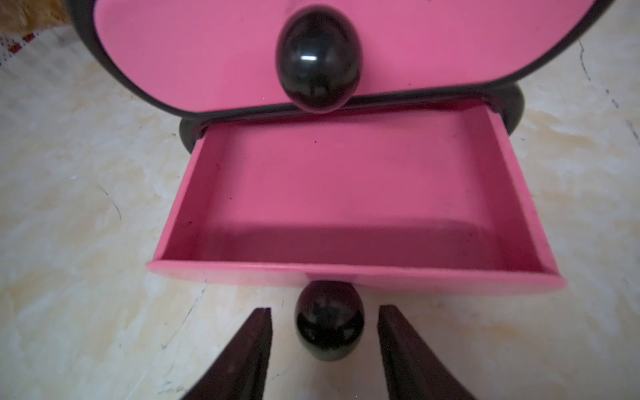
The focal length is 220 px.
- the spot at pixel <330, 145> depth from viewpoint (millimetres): 145
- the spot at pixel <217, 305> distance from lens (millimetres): 142
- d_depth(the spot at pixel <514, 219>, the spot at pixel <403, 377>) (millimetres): 31
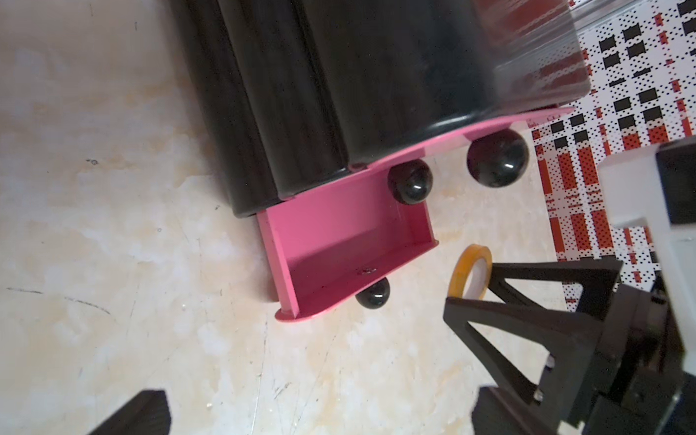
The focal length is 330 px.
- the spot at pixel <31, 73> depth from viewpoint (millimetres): 168
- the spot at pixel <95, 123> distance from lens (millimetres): 186
